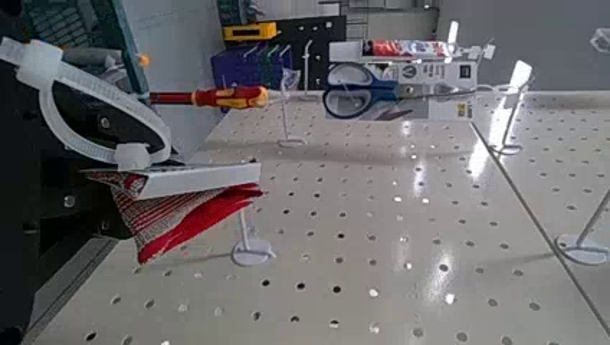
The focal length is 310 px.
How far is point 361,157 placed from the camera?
1.323 ft

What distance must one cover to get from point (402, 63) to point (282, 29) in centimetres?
293.1

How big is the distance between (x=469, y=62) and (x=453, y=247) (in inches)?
8.72

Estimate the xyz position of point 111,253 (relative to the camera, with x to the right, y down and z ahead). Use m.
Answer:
(-0.182, 0.074, 0.289)

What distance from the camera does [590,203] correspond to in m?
0.311

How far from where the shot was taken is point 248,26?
282.4 centimetres

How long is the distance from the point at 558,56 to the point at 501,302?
2739 millimetres

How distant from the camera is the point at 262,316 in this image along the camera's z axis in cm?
23.0

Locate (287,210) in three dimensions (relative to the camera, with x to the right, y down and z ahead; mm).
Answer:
(-20, 38, 327)

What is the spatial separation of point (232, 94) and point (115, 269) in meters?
0.241

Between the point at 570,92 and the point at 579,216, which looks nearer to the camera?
the point at 579,216

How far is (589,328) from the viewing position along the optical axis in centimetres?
21.1

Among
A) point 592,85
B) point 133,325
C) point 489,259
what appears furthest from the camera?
point 592,85

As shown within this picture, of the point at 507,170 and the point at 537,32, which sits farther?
the point at 537,32

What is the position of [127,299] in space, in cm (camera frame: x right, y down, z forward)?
(-14.3, 10.0, 24.6)

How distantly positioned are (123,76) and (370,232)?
415 mm

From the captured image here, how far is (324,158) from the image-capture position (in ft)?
1.331

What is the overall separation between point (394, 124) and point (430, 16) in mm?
5922

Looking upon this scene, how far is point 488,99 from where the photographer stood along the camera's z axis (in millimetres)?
535

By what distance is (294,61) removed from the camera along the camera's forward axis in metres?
3.119

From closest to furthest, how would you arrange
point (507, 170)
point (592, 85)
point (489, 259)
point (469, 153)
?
point (489, 259), point (507, 170), point (469, 153), point (592, 85)

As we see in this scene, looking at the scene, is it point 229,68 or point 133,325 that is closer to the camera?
point 133,325

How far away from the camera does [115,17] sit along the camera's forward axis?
1.414ft
